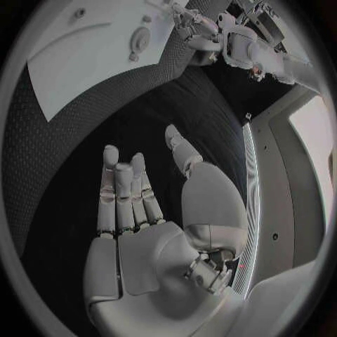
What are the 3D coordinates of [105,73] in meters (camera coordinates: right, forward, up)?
(-0.140, 0.151, 0.176)

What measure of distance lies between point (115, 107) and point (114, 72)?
0.395ft

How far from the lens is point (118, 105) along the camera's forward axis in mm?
289

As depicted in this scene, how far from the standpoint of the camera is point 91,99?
0.17 metres

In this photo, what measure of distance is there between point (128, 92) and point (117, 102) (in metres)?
0.05

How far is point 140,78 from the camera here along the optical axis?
0.933 ft

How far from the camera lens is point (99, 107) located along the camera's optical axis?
0.21m

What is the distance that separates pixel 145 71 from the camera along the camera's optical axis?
282mm

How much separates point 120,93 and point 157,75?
22.8cm

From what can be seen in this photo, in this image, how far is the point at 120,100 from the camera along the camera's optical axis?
278 mm

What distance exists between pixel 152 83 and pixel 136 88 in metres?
0.12

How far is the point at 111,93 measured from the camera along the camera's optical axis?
0.726ft

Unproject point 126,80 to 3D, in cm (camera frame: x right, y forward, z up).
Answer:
(-12.4, 23.2, 21.9)

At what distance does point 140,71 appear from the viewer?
0.842ft
